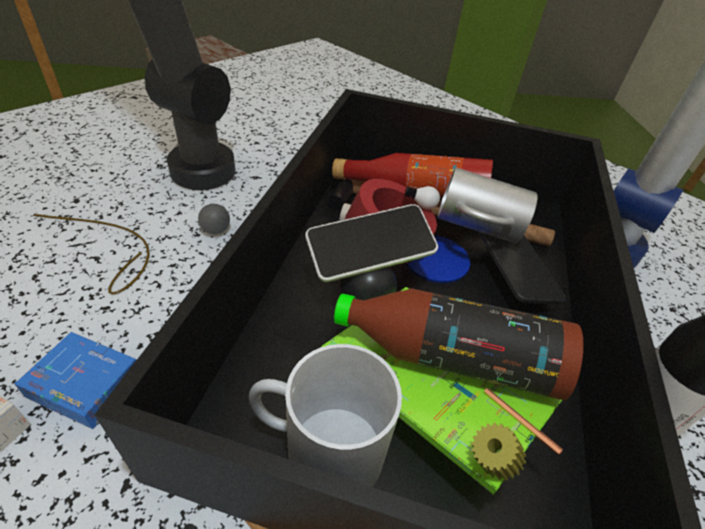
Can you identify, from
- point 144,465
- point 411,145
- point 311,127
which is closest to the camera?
point 144,465

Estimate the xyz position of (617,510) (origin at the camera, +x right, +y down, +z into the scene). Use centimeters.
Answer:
(21.2, 19.7, 35.7)

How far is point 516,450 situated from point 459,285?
11.18 inches

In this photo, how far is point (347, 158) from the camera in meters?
0.80

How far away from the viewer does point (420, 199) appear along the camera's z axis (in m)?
0.58

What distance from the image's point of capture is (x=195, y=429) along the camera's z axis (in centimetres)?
30.2

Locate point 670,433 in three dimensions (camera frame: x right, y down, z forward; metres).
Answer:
(0.234, 0.124, 0.329)

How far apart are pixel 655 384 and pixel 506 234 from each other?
0.26m

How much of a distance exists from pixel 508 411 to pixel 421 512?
0.497 ft

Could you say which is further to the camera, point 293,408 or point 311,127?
point 311,127

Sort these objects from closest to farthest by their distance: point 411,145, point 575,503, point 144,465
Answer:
point 144,465, point 575,503, point 411,145

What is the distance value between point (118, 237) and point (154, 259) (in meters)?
0.07

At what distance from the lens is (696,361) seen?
1.155 ft

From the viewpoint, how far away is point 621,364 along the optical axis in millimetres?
409

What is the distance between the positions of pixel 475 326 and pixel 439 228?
0.31 metres

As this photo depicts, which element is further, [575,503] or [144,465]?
[575,503]

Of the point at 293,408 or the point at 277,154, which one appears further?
the point at 277,154

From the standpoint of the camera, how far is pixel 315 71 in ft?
3.54

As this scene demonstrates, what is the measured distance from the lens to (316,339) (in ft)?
1.66

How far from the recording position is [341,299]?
17.02 inches

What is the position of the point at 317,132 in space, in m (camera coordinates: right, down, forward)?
(-0.048, -0.181, 0.614)

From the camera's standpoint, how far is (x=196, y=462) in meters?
0.31

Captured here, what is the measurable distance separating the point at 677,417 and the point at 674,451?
0.09 metres
